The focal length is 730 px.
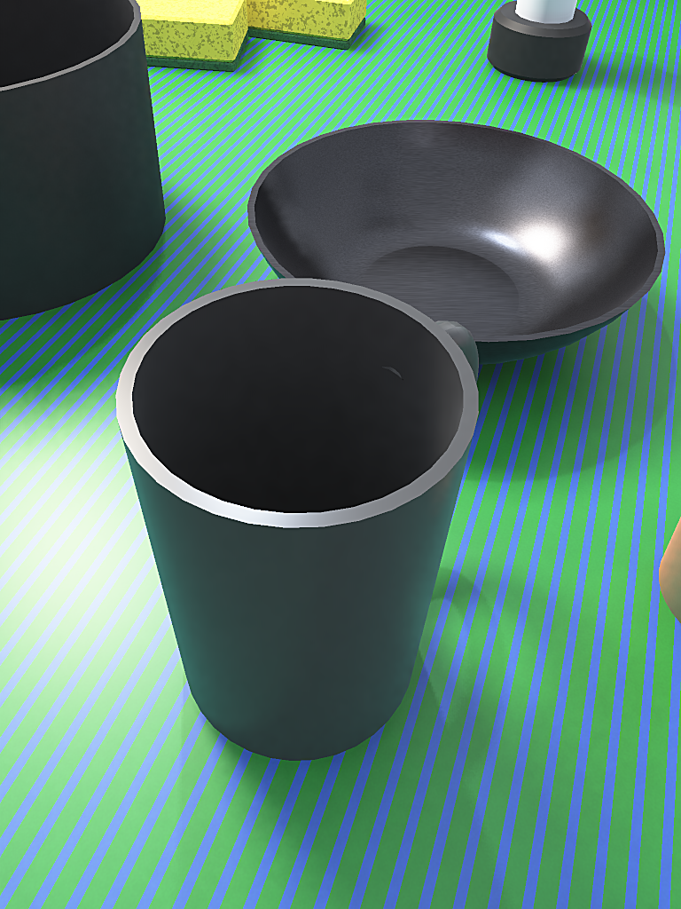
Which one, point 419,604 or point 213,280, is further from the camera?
point 213,280

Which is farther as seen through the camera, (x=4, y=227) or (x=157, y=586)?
(x=4, y=227)

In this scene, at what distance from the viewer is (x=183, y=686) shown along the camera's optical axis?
21.3 centimetres

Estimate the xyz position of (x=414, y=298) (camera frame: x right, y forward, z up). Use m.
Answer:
(0.035, 0.338, 0.073)

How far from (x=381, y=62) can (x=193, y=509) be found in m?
0.516

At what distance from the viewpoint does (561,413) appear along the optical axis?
0.974 feet

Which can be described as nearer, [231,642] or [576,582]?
[231,642]

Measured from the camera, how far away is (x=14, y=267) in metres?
0.306

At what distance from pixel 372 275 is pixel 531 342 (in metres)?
0.115

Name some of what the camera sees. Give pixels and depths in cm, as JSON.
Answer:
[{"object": "mug", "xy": [298, 438], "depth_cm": 20.2}]

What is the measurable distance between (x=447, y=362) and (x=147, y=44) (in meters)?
0.469

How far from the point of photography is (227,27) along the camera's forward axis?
0.494 m

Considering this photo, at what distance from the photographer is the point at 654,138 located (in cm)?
47.3

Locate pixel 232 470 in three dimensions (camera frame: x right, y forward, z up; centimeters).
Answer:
(-3.0, 20.2, -0.5)

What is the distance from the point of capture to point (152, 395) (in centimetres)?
15.5

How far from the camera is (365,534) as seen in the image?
4.93 inches

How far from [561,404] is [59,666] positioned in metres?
0.212

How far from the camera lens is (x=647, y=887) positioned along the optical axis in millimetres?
183
